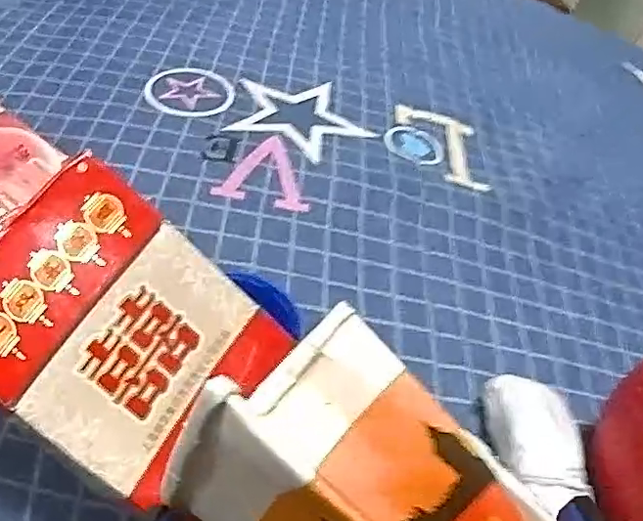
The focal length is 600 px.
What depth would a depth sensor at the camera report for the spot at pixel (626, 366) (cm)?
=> Close to 21.9 cm.
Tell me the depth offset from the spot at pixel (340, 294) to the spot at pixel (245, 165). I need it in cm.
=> The spot at pixel (245, 165) is 3.4 cm farther back.
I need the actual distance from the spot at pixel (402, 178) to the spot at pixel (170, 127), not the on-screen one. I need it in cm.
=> About 10.1 cm apart.
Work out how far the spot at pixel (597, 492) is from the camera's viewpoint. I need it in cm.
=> 16.0 cm, roughly.
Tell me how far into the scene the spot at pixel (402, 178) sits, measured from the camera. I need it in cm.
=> It's 25.8 cm away.
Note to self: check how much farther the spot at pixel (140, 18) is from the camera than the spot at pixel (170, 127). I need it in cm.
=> 6.1 cm.
